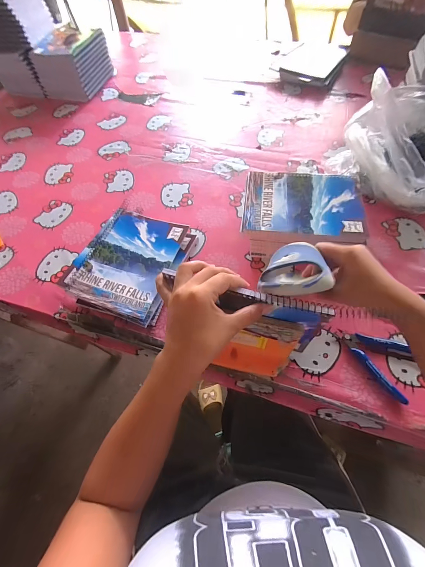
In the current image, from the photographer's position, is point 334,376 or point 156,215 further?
point 156,215

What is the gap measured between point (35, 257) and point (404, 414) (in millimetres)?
686

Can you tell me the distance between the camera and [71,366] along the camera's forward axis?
1385mm

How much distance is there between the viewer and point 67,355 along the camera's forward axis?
4.559 feet

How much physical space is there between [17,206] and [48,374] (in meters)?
1.023

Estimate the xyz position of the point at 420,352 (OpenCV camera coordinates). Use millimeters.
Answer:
(236, 78, 300)

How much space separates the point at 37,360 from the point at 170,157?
1.229m

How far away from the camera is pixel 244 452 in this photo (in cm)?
53.8

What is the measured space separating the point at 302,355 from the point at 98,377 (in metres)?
1.254

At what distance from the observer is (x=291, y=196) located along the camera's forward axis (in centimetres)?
47.3

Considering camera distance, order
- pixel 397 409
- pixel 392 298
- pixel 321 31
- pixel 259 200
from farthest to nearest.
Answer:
1. pixel 321 31
2. pixel 259 200
3. pixel 397 409
4. pixel 392 298

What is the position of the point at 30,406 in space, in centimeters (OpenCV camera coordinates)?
(-86.5, 58.3, 126.1)

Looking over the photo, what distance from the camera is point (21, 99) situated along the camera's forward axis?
86.7cm

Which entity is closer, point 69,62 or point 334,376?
point 334,376

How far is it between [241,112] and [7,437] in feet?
5.262

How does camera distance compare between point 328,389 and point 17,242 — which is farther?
point 17,242

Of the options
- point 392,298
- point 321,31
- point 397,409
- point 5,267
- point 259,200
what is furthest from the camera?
point 321,31

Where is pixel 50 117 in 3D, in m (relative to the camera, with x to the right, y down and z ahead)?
(-0.496, -0.509, 0.811)

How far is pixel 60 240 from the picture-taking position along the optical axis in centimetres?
55.8

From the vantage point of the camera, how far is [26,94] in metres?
0.882

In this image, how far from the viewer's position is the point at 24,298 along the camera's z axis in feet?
1.593

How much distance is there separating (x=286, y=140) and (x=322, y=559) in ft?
2.541

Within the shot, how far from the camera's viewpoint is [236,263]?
506 millimetres
